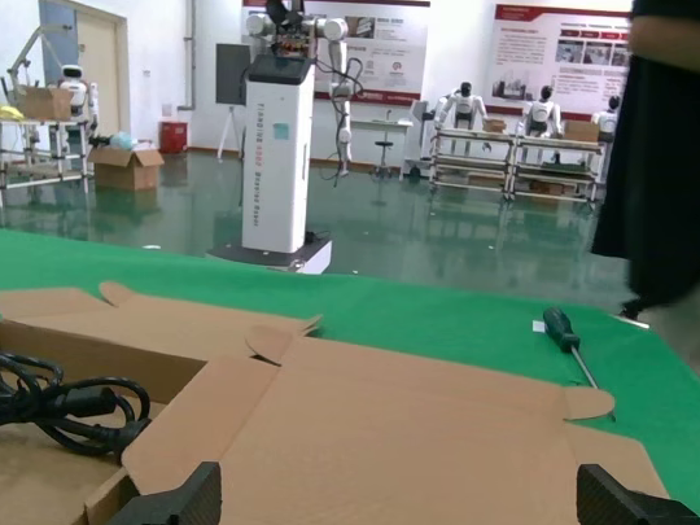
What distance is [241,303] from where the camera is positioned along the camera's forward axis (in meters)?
0.700

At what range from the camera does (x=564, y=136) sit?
589.2 centimetres

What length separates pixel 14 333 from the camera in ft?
1.560

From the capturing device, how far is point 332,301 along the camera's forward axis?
0.729 metres

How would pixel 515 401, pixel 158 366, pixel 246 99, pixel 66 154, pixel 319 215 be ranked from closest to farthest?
1. pixel 515 401
2. pixel 158 366
3. pixel 246 99
4. pixel 319 215
5. pixel 66 154

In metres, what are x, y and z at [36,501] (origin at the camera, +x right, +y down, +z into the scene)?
(-0.210, 0.160, 0.340)

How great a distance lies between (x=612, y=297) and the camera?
312.0 cm

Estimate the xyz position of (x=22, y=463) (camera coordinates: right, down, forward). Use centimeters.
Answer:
(-24.0, 14.7, 37.3)

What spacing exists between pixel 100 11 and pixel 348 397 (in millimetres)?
6333

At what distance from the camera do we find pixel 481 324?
69.6cm

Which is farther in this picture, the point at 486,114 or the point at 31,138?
the point at 486,114

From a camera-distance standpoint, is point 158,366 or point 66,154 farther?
point 66,154

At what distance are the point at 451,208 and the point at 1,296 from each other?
4.831 metres

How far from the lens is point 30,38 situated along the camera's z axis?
184.73 inches

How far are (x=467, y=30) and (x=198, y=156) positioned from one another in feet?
12.356

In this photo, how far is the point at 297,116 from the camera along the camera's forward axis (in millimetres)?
2414

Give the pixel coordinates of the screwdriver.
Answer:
(565, 341)

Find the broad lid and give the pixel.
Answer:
(397, 458)

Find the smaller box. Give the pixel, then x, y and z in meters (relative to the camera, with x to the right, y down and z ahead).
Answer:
[21, 497], at (-0.221, 0.158, 0.341)

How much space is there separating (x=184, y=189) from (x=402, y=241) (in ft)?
7.831
